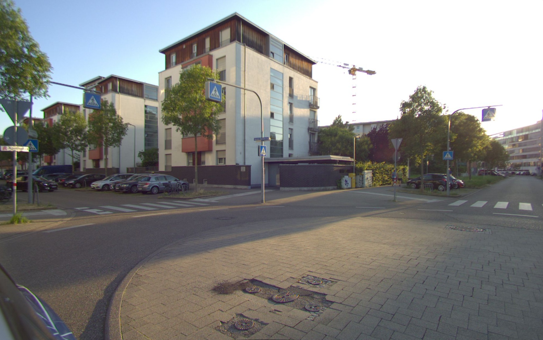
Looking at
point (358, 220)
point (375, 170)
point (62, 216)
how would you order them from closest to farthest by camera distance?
1. point (358, 220)
2. point (62, 216)
3. point (375, 170)

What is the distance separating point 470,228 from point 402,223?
186cm

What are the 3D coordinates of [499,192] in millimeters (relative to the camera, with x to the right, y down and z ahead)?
(19890, 1952, 24176)

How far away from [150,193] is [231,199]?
24.4 feet

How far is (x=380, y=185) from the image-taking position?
1142 inches

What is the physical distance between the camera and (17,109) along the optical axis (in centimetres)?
859

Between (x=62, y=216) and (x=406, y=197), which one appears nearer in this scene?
(x=62, y=216)

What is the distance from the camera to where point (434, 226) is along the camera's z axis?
8785 mm

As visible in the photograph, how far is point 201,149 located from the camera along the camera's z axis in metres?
26.6

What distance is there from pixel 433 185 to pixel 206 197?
18.7 m

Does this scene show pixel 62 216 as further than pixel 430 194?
No

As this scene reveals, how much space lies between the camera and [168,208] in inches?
533

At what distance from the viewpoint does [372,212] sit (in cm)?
1265

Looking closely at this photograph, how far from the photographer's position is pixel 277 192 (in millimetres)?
21003

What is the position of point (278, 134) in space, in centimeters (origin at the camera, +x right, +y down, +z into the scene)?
(122, -354, 2943)

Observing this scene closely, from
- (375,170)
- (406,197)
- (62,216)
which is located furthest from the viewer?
(375,170)

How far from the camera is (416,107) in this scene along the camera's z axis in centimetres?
2122

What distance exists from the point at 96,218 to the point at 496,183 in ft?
165

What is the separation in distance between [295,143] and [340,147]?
5061 millimetres

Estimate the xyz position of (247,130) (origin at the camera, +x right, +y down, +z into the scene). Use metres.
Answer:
(-1.83, -3.38, 25.62)

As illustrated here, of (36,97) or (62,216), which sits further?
(36,97)

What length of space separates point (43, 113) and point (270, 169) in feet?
208

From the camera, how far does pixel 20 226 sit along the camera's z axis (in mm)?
8539
